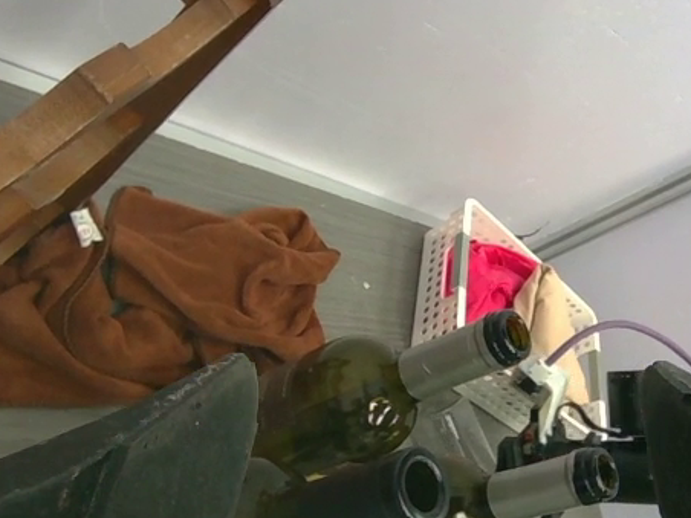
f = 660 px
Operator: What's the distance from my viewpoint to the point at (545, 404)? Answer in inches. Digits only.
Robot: 24.1
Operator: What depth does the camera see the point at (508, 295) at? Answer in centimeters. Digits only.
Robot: 76.1
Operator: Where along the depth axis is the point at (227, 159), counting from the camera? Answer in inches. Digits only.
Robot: 25.9
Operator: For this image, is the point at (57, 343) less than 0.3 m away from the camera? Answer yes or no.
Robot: No.
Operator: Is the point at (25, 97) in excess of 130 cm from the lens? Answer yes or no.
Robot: No.
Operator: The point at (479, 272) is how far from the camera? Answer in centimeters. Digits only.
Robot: 75.5
